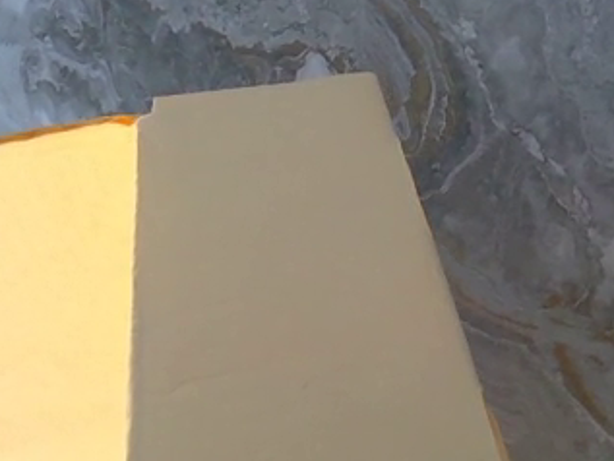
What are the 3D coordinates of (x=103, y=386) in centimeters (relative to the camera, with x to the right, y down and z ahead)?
(-4.9, 3.8, 18.3)

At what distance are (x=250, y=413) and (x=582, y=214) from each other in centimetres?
11.5

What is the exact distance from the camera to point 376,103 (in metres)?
0.12

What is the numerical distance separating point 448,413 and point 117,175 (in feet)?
0.27

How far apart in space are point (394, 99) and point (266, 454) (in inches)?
5.79

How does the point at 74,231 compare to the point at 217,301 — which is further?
the point at 74,231

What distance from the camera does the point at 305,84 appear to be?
4.94 inches

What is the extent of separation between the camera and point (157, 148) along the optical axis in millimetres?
115

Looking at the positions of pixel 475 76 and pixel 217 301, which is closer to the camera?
pixel 217 301

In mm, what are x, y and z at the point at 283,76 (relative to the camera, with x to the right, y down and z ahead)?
(-7, -48, 242)

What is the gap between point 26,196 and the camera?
13.9 cm

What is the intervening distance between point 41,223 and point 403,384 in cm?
9.0

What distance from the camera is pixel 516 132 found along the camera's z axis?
0.18 m

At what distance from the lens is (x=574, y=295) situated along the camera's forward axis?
0.17 m

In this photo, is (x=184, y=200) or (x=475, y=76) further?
(x=475, y=76)

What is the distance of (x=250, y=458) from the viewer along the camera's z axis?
7.6 cm

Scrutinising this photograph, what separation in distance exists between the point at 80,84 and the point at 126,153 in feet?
0.76

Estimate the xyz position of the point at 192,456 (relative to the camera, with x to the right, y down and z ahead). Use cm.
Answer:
(-1.2, 2.3, 7.7)

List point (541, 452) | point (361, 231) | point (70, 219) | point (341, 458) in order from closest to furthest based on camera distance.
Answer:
point (341, 458), point (361, 231), point (70, 219), point (541, 452)

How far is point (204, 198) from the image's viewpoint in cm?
10.6

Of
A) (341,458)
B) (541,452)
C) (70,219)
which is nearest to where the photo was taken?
(341,458)

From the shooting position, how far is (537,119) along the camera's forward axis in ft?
0.58

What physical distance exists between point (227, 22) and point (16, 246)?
137mm
